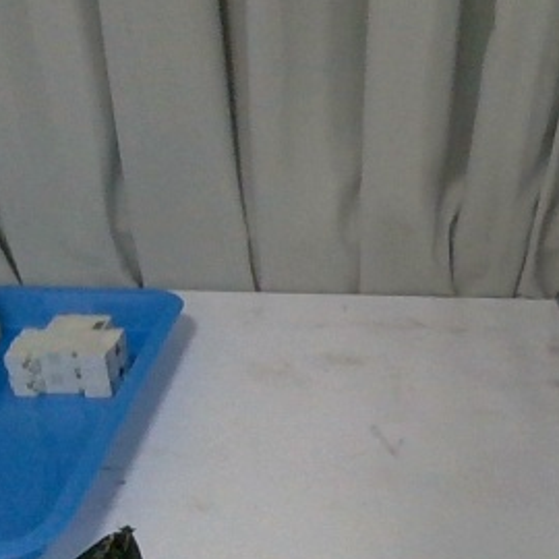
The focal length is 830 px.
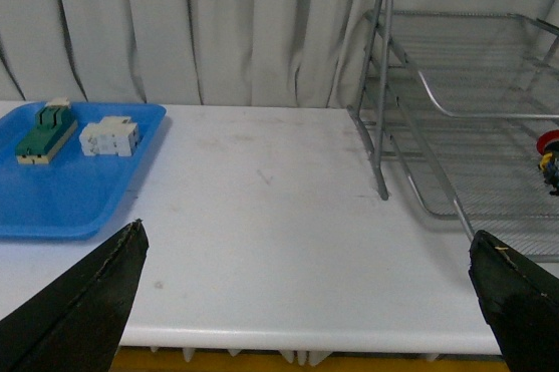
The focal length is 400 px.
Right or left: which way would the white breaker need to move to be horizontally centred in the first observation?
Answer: right
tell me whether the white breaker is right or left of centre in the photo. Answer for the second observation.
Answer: left
